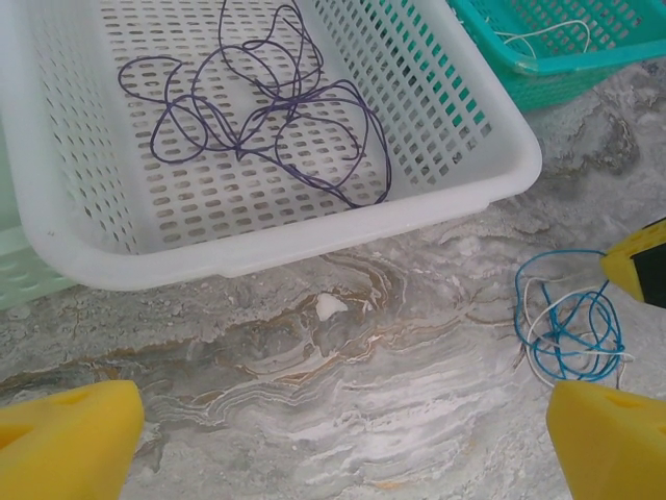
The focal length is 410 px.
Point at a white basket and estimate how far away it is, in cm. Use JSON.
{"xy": [312, 234], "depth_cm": 17.5}
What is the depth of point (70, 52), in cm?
24.5
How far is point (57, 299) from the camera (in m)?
0.233
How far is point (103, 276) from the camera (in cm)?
14.5
